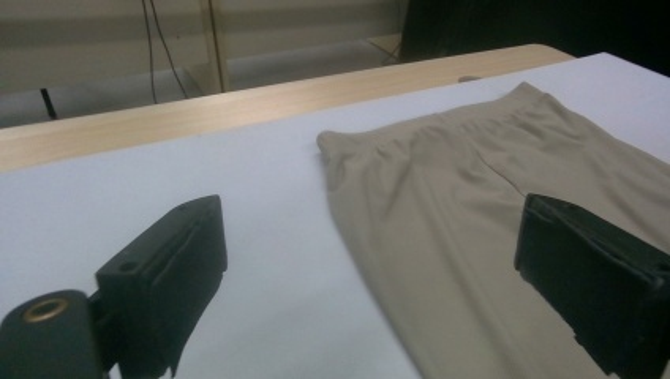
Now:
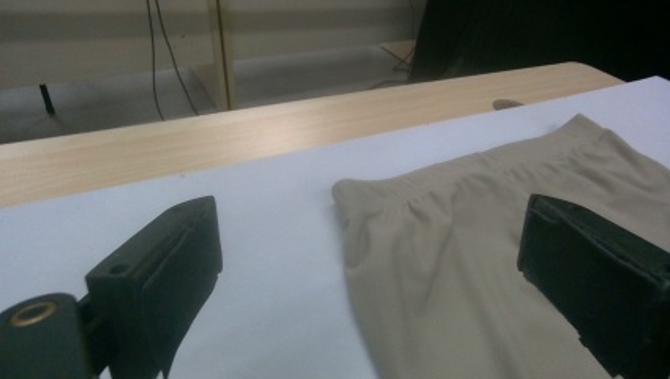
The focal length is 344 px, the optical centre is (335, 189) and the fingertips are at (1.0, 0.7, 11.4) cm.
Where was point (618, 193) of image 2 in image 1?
[549, 140]
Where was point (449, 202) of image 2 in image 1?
[408, 146]
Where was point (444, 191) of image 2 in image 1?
[405, 138]
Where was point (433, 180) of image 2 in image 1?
[397, 132]
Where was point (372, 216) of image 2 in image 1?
[348, 156]
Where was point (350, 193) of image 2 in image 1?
[330, 140]
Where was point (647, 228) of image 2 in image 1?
[569, 164]
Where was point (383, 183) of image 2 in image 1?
[357, 135]
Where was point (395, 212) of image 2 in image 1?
[366, 153]
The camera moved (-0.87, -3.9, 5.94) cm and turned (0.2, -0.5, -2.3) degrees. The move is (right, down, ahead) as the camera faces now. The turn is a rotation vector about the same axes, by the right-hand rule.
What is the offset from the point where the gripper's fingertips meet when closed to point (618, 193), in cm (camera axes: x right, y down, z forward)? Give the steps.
Match in image 1: (549, 140)
Lens distortion: small
With the camera's turn undone = (549, 140) rotated by (-0.2, 0.5, 2.3) degrees = (555, 150)
Parallax in x = 555 − 618 = -63 px
Pixels from centre = 555 − 335 = 220 px
Depth = (focal length × move right − pixels from centre × move ahead) ÷ parallax = (344 × (-0.87) − 220 × 5.94) ÷ (-63) = (-299.28 − 1306.8) ÷ (-63) = -1606.08 ÷ (-63) = 25.5 cm
Right of the camera ≈ 21.2 cm
Down from the camera ≈ 0.3 cm
From the fingertips = (right, down, depth) − fingertips = (21.2, 0.3, 25.5) − (1.0, 0.7, 11.4) = (20.2, -0.4, 14.1) cm
Is that point where the fingertips would close? no
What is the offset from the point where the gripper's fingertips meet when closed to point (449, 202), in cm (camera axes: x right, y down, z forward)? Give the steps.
Match in image 1: (408, 146)
Lens distortion: small
With the camera's turn undone = (408, 146) rotated by (-0.2, 0.5, 2.3) degrees = (413, 150)
Parallax in y = 150 − 202 = -52 px
Pixels from centre = 150 − 189 = -39 px
Depth = (focal length × move down − pixels from centre × move ahead) ÷ parallax = (344 × (-3.9) − (-39) × 5.94) ÷ (-52) = (-1341.6 − (-231.66)) ÷ (-52) = -1109.94 ÷ (-52) = 21.3 cm
Right of the camera = (x − centre x) × depth ÷ focal length = (449 − 335) × 21.3 ÷ 344 = 7.1 cm
Down from the camera = (y − centre y) × depth ÷ focal length = (202 − 189) × 21.3 ÷ 344 = 0.8 cm
From the fingertips = (right, down, depth) − fingertips = (7.1, 0.8, 21.3) − (1.0, 0.7, 11.4) = (6.1, 0.1, 9.9) cm
Is that point where the fingertips would close? no
